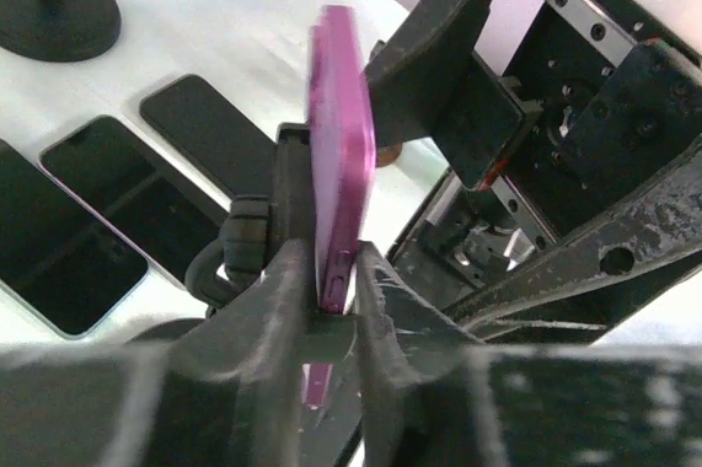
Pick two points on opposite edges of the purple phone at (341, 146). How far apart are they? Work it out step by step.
Real size ≈ 7.2 cm
Edge pixels: (334, 6), (349, 278)
Apparent size = sqrt((349 - 334)^2 + (278 - 6)^2) = 272 px
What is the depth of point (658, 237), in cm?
14.2
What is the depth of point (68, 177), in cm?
36.8
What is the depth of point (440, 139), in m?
0.250
